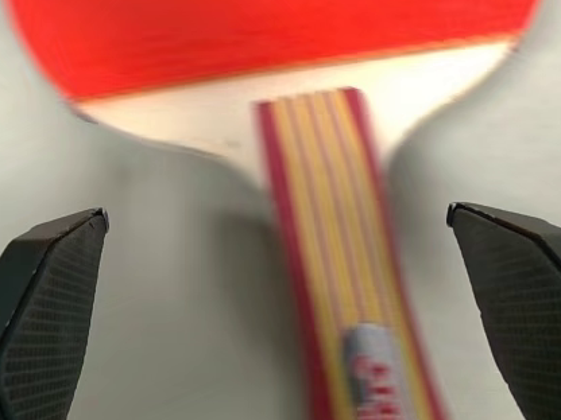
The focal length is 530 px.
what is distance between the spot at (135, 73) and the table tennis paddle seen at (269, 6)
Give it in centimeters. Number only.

3.8

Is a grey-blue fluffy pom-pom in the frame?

no

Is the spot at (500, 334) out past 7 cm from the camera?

yes

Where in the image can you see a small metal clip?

not in frame

